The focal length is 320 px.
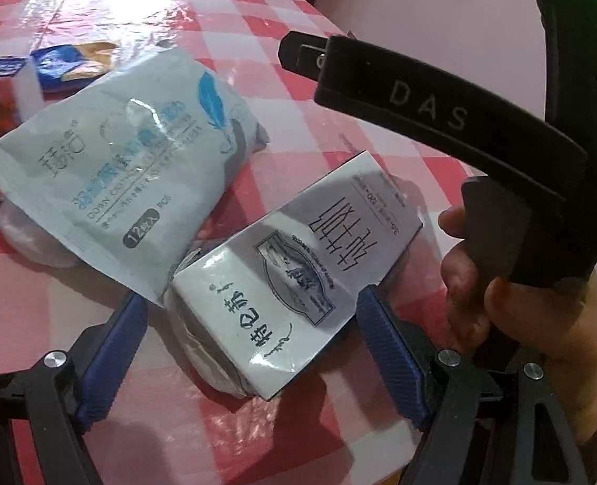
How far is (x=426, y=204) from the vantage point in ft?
0.773

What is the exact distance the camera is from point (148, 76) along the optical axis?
0.412ft

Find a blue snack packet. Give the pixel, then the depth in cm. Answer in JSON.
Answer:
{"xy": [71, 67], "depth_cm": 15.2}

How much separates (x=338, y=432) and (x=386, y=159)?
0.196m

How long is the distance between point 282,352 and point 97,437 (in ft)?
0.263

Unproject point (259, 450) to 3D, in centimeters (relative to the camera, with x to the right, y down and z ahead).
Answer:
(-1.3, 8.6, 11.2)

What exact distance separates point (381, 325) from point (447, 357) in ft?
0.080

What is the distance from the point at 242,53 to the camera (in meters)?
0.253

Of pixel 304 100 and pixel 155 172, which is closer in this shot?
pixel 155 172

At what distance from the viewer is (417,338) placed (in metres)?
0.086

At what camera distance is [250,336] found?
0.096m

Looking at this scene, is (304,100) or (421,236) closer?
(421,236)

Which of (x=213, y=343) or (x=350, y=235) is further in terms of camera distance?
(x=350, y=235)

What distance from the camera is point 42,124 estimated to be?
0.296 feet

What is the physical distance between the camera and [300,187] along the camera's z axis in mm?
192

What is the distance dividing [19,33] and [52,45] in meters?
0.059

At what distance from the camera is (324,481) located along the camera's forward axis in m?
0.114

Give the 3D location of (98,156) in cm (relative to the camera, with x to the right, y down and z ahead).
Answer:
(-7.7, -3.2, 10.4)
